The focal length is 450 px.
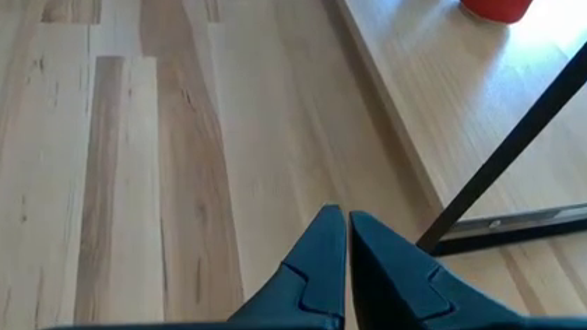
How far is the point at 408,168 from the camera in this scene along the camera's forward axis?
0.342 m

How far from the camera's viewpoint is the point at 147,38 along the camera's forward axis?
0.377 meters

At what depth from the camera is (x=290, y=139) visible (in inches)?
13.35

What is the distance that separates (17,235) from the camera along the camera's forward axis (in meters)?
0.259

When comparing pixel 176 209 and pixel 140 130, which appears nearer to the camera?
pixel 176 209

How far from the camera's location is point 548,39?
1.342 ft

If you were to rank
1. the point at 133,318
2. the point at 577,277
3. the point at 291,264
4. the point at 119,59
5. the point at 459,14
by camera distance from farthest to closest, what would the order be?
the point at 459,14
the point at 119,59
the point at 577,277
the point at 133,318
the point at 291,264

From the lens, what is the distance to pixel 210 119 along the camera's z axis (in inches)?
13.25

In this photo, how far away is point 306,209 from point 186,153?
9.1cm

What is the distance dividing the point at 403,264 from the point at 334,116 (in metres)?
0.294

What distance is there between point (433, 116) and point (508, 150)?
11.1 centimetres

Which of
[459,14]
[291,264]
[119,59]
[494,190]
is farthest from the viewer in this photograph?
[459,14]

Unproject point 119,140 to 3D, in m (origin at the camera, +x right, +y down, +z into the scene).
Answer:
(-0.117, -0.017, 0.311)

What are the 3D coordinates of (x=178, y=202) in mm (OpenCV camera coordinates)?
(-72, 23, 290)

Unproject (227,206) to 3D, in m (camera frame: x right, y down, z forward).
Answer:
(-0.042, 0.026, 0.294)

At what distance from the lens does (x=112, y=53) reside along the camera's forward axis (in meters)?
0.359

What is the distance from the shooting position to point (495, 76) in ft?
1.177

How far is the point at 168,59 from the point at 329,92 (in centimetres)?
13.3

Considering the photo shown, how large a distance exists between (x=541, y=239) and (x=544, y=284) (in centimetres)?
3.6

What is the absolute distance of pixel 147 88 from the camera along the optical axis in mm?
343

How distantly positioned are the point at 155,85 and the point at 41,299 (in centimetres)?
17.0

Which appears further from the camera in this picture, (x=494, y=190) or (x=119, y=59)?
(x=119, y=59)
